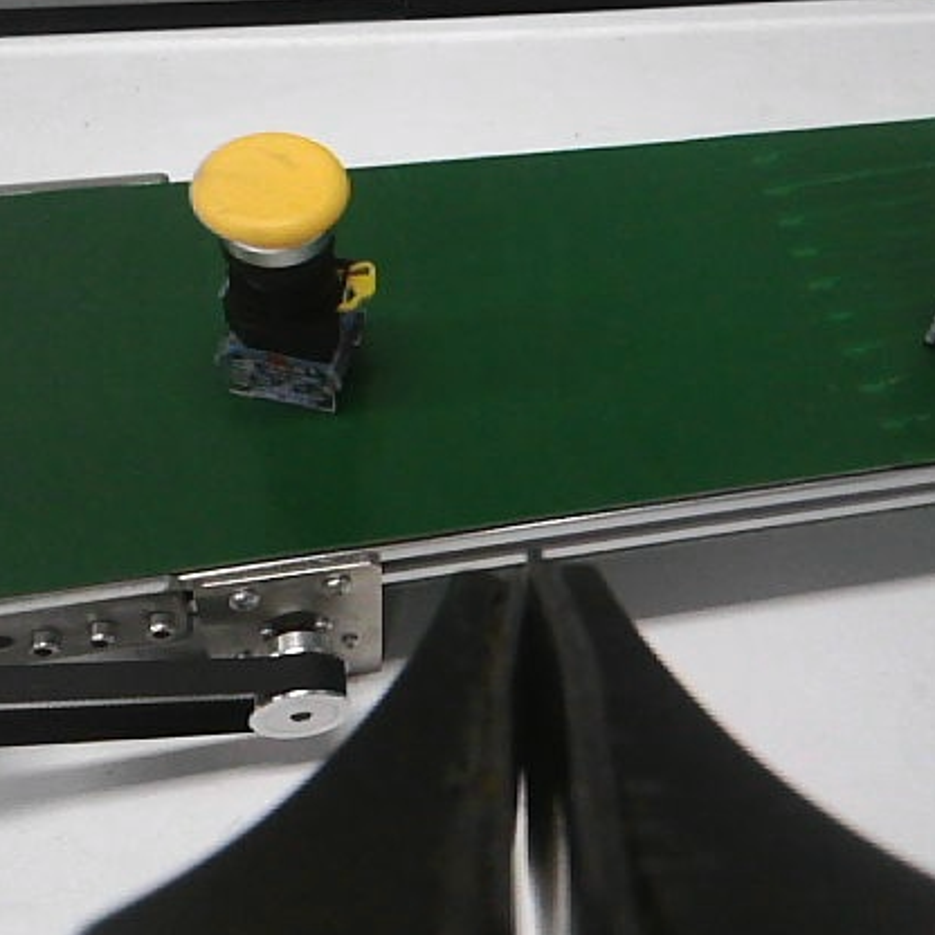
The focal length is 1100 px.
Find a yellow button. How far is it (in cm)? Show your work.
Position in the image: (270, 189)
Edge pixels: (189, 191), (349, 191)
Size in pixels = 349 - 189 = 160 px
True size ~ 3.8 cm
Depth = focal length * true size / size in pixels = 1100 * 3.8 / 160 = 26.1 cm
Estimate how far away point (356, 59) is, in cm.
53.6
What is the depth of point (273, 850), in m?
0.06
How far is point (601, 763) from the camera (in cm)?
7.5
